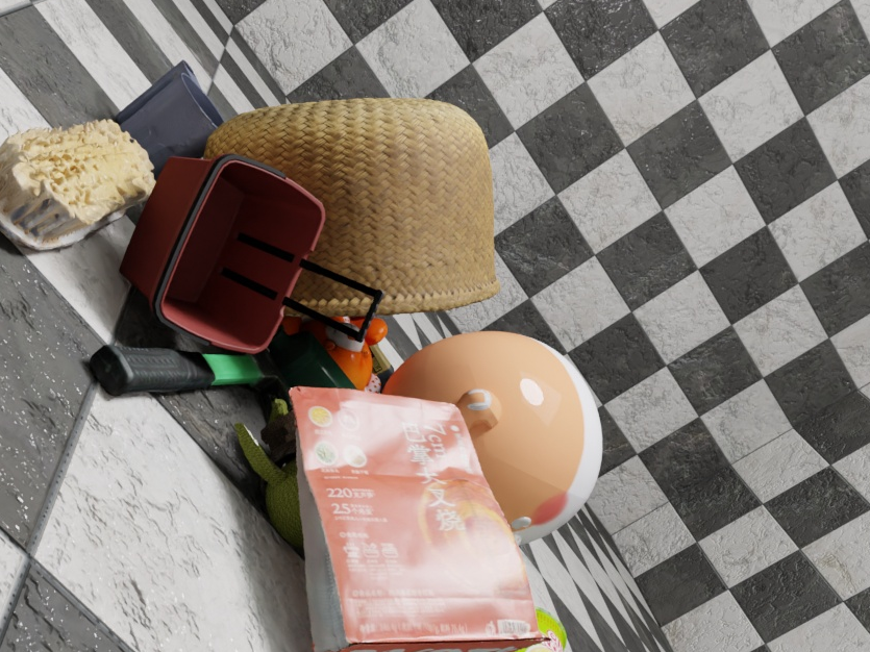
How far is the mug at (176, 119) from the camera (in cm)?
104.3
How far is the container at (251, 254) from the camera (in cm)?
75.9
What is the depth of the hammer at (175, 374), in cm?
80.0
